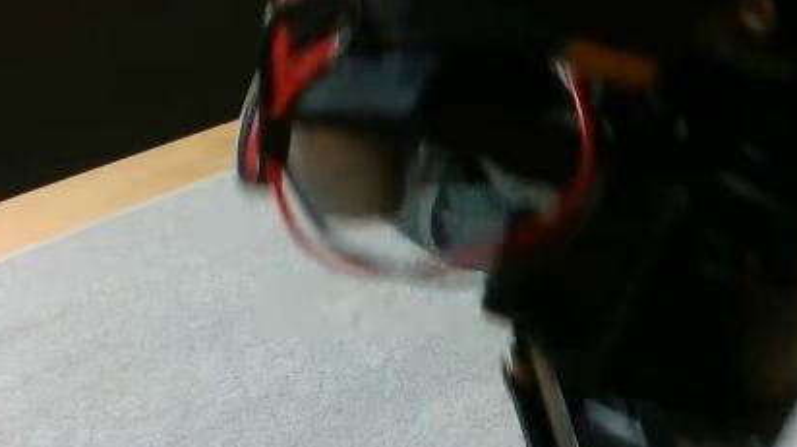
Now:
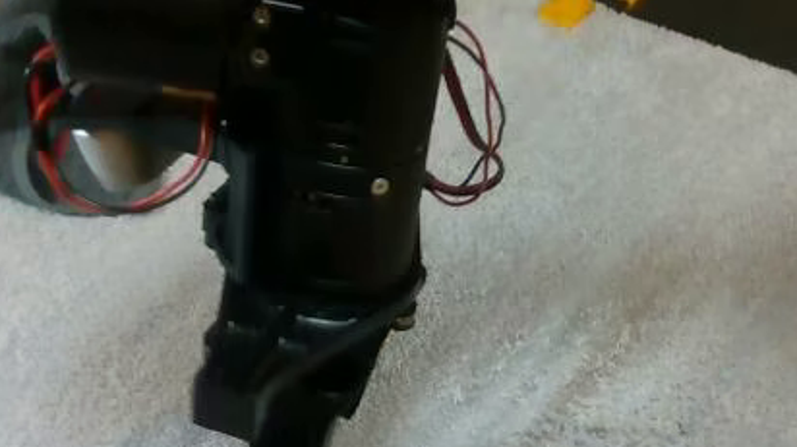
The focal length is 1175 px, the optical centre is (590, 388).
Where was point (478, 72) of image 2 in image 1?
out of view
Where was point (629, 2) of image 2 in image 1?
out of view
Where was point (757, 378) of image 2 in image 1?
out of view
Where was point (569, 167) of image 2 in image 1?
out of view
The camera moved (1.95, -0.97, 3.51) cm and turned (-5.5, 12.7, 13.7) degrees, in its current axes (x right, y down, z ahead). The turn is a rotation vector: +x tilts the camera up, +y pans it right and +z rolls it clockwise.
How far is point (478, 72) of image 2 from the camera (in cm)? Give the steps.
In image 1: out of view, so can't triangulate
Depth ~ 68.0 cm
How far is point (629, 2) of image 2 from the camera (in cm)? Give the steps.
In image 1: out of view, so can't triangulate
Depth ~ 78.4 cm
